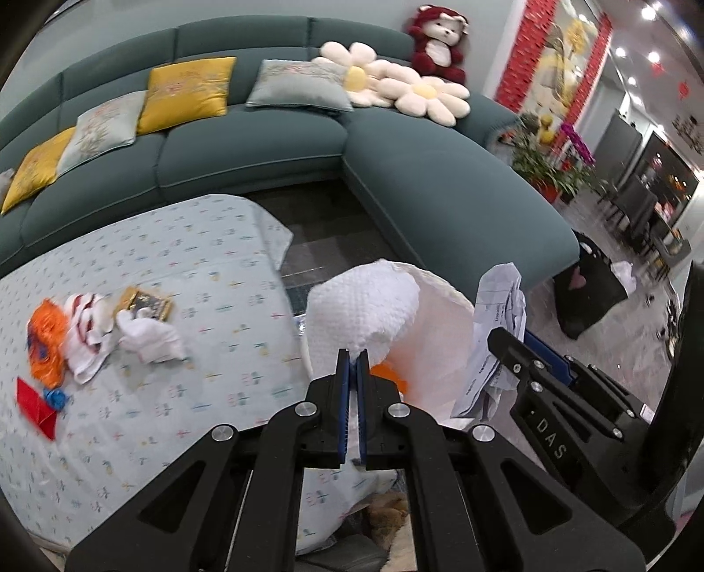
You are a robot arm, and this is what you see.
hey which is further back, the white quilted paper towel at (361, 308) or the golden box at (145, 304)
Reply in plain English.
Comparing the golden box at (145, 304) and the white quilted paper towel at (361, 308), the more distant object is the golden box.
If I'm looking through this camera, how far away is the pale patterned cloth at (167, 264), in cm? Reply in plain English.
The distance from the camera to the pale patterned cloth at (167, 264) is 34.5 centimetres.
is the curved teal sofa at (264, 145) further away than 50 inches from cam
No
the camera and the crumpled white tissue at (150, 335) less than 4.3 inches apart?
No
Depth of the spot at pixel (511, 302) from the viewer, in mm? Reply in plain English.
Relative to the camera, the spot at pixel (511, 302) sits at a depth of 164 millimetres.
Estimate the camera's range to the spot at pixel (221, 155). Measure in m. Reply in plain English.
Measured from the camera, the spot at pixel (221, 155) is 0.726 metres away.
